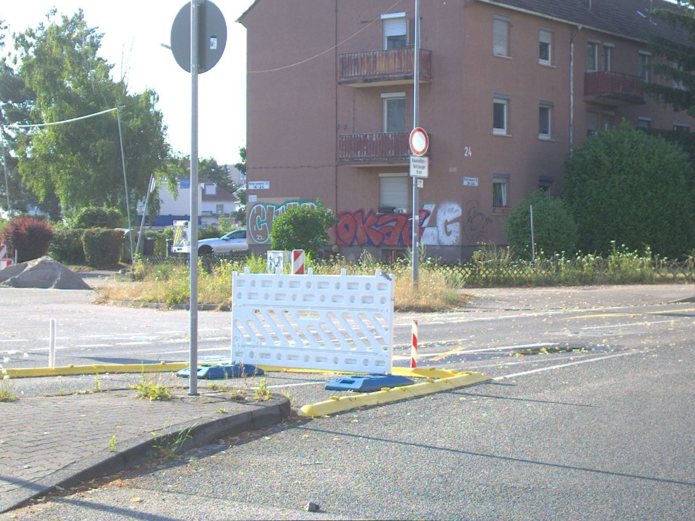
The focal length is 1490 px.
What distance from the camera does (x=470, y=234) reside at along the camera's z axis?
166 feet

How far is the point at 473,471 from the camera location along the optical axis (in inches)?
369

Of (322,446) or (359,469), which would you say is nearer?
(359,469)

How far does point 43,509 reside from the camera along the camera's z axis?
798cm

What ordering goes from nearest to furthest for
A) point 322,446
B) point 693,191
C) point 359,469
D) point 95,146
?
point 359,469
point 322,446
point 693,191
point 95,146

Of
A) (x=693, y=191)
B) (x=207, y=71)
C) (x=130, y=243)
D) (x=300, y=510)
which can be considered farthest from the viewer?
(x=130, y=243)

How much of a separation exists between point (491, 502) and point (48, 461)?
266 centimetres

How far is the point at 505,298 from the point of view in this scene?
32190 mm

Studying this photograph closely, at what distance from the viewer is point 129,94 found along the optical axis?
78223mm

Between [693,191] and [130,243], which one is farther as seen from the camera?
[130,243]

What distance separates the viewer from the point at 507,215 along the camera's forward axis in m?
52.1

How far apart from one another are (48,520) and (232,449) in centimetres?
260

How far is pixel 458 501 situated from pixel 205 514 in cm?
145

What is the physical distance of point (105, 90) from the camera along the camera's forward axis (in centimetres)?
7641

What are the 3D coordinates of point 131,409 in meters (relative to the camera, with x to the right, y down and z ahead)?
(-1.59, 1.09, 10.95)

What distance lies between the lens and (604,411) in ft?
41.4

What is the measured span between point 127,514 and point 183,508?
0.37 meters

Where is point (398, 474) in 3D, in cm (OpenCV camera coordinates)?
(31, 131, 919)

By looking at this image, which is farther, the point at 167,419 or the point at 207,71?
the point at 207,71

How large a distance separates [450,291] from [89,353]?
543 inches

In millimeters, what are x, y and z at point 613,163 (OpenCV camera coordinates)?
(9213, -3355, 51778)

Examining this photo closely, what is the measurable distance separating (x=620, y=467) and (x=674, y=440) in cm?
137

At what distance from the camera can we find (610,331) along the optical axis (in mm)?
23046
